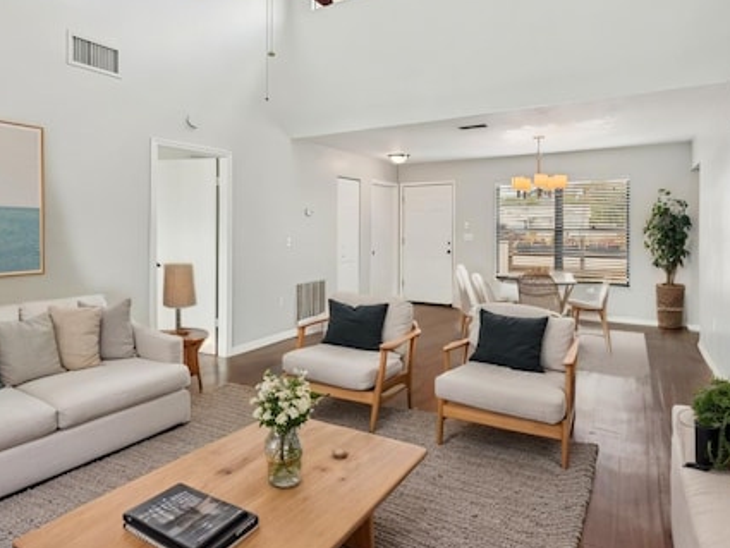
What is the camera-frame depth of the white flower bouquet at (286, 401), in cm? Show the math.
Edges: (251, 398), (320, 398)
True size across the line of sight ~ 27.4 cm
Apparent size = 320 - 251 = 69 px
Focal length ~ 500 px
Distance = focal length * true size / apparent size = 500 * 27.4 / 69 = 198.6 cm
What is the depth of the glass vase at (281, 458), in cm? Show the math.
Edges: (282, 431), (285, 489)
True size across the line of sight ~ 23.2 cm
Apparent size = sqrt((285 - 282)**2 + (489 - 431)**2) = 58 px
Distance = focal length * true size / apparent size = 500 * 23.2 / 58 = 200.0 cm
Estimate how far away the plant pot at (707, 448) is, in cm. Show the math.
Edges: (706, 425), (706, 470)
True size across the line of sight ~ 17.1 cm
Apparent size = 470 - 425 = 45 px
Distance = focal length * true size / apparent size = 500 * 17.1 / 45 = 190.0 cm
